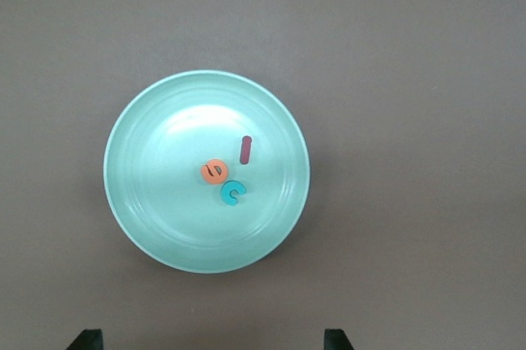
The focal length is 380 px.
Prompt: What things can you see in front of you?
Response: I can see a light teal plate holding an orange piece, a blue curved piece and a dark red bar, with two dark gripper tips at the bottom edge.

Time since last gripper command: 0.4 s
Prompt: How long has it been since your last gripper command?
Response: 0.4 seconds.

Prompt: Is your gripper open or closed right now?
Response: It's open.

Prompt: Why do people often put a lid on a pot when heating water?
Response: A lid keeps the heat in, so the water boils faster.

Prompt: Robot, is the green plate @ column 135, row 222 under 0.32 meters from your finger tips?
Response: Yes.

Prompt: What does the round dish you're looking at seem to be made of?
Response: Shiny plastic, it seems.

